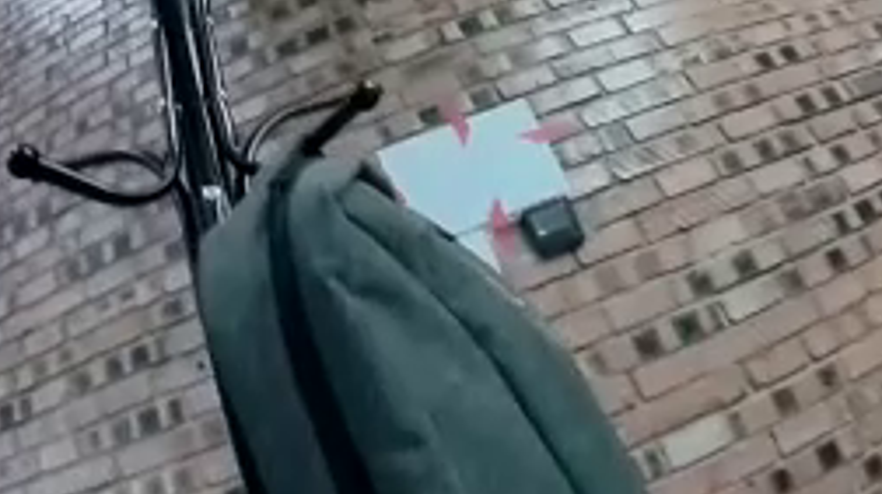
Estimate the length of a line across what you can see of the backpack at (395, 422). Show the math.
Real size ~ 12.3 cm
Endpoints: (253, 488), (558, 347)
Size in the image = sqrt((558 - 253)**2 + (488 - 347)**2) = 336 px
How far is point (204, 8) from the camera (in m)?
0.40
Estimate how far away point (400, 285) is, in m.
0.18
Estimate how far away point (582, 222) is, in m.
0.89
